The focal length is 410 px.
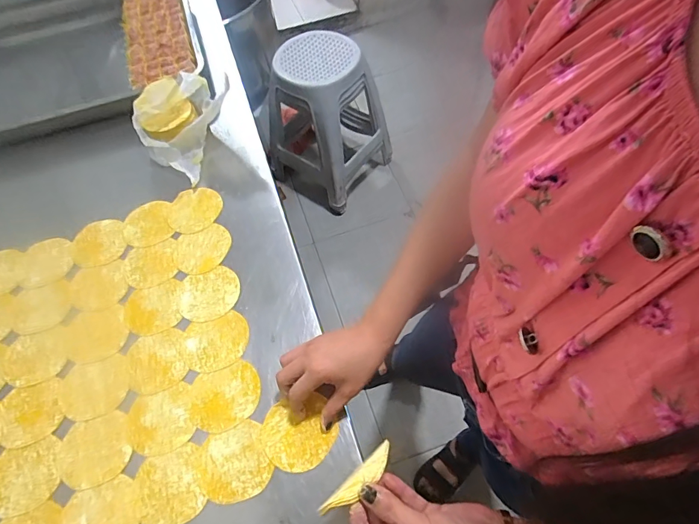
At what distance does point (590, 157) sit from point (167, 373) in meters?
0.50

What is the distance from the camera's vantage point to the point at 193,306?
549mm

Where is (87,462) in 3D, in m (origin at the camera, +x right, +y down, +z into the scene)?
(-0.293, 0.224, 0.460)

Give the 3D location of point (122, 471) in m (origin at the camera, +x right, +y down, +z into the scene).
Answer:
(-0.250, 0.231, 0.454)

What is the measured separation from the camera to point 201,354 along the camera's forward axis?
0.51 m

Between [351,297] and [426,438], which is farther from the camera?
[351,297]

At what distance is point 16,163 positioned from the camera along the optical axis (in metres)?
0.70

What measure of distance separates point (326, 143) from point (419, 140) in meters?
0.47

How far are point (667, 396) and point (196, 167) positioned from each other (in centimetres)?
63.6

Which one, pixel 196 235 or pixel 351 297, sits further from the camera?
pixel 351 297

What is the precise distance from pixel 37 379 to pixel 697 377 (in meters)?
0.64

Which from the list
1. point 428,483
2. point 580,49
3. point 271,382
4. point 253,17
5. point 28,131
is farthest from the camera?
point 253,17

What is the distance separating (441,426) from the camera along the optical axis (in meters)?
1.19

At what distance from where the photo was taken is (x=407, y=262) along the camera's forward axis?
0.44 m

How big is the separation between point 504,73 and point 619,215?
0.397 ft

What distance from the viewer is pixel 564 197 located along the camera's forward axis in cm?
19.6

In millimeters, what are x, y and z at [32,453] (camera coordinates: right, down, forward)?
(-361, 217, 469)

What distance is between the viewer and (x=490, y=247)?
24.8 cm

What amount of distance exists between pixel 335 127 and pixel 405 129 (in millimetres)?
432

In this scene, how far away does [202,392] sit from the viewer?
1.613 ft

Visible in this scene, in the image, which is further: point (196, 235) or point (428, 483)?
point (428, 483)

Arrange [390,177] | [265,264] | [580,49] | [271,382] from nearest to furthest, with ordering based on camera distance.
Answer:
[580,49]
[271,382]
[265,264]
[390,177]

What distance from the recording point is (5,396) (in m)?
0.51
